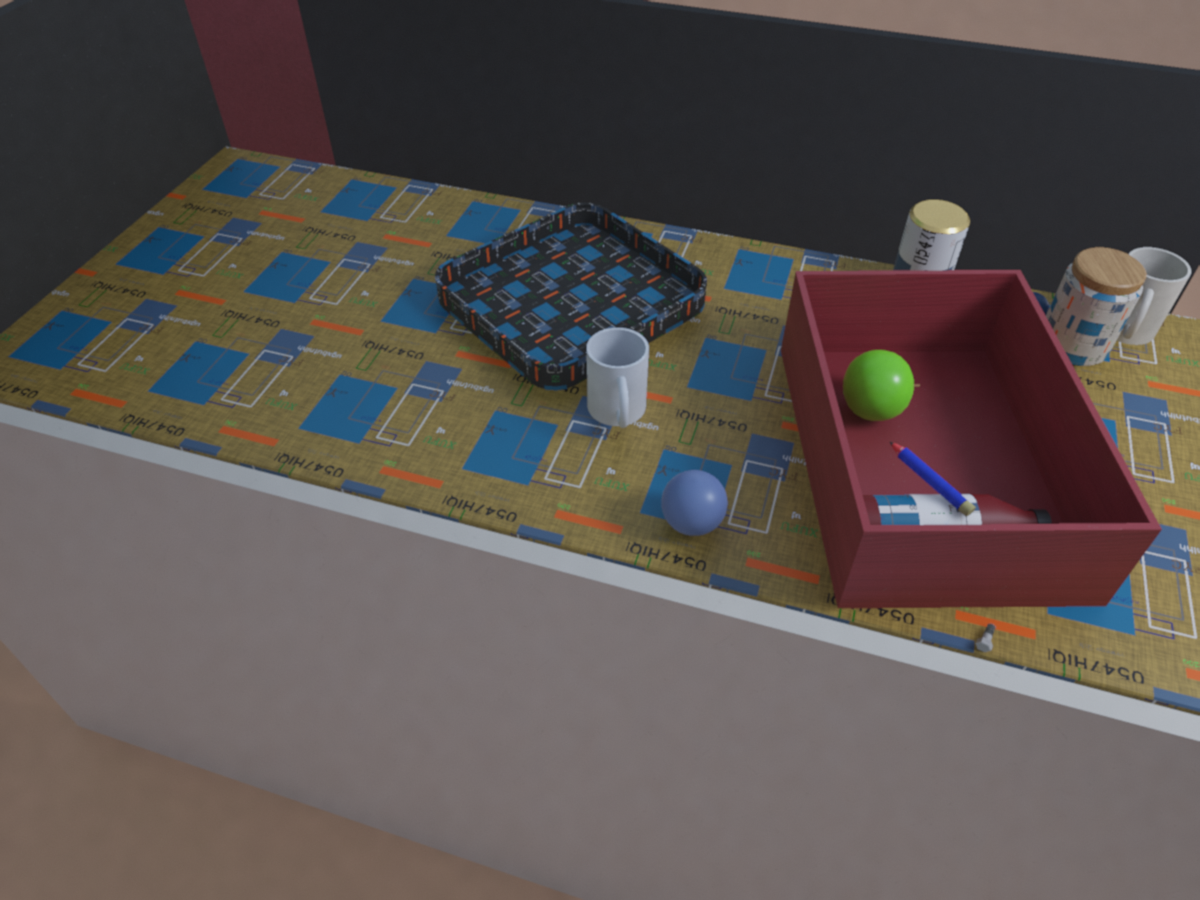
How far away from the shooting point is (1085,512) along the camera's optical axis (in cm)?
90.4

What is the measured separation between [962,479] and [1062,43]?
3.02m

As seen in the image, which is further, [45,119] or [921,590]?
[45,119]

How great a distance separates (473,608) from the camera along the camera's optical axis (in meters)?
0.81

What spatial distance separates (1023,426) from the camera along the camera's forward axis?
1.03m

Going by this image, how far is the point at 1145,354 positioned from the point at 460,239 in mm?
913

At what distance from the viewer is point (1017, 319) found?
104.6cm

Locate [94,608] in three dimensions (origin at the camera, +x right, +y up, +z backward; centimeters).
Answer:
(-60.8, -19.1, -109.7)

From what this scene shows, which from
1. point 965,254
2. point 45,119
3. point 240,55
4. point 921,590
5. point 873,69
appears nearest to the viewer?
point 921,590

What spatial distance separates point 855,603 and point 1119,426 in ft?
1.41

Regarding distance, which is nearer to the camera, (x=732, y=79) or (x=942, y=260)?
(x=942, y=260)

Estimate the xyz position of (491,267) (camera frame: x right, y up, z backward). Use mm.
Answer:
(-149, 251, -1253)

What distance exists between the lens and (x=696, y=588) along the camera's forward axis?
0.71 m

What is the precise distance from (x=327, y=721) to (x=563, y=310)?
0.59 metres

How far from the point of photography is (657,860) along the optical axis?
110.7 centimetres

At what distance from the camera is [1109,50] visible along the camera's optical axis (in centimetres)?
324.1

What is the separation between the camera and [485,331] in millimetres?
1128
